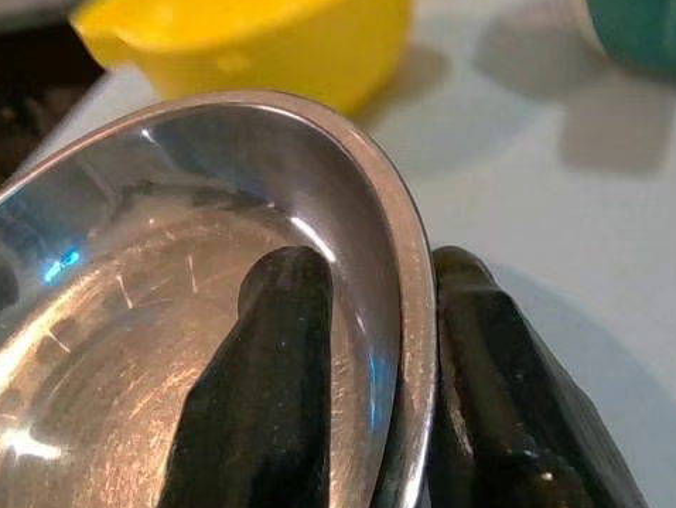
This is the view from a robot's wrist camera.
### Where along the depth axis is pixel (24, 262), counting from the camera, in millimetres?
170 mm

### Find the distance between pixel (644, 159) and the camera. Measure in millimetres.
151 mm

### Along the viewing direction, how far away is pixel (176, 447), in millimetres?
62 mm

